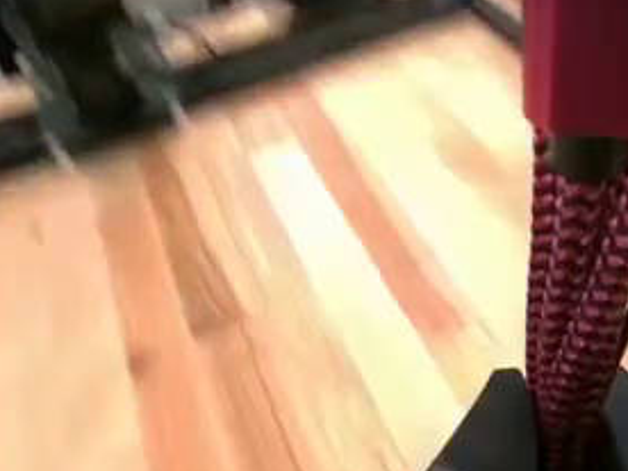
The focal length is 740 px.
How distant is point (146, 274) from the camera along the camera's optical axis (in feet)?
1.895

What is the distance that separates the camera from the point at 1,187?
0.717 m

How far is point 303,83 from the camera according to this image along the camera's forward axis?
2.441ft

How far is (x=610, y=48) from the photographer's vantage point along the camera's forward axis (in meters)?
0.070

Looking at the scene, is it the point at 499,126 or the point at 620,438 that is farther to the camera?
the point at 499,126

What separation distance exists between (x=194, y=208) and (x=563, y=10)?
1.865 ft

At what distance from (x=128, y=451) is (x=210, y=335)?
3.64 inches

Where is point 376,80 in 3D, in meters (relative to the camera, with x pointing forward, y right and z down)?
(0.718, 0.063, -0.148)

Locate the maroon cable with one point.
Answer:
(601,205)

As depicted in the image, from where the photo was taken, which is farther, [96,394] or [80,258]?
[80,258]

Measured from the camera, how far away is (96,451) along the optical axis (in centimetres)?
46.2

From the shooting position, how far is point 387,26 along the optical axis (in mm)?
792

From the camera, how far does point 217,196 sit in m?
0.633

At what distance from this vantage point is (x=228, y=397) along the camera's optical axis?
0.467 meters

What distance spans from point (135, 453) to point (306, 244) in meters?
0.189

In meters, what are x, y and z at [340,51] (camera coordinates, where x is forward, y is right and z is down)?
(0.778, 0.031, -0.189)

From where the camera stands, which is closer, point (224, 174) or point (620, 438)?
point (620, 438)
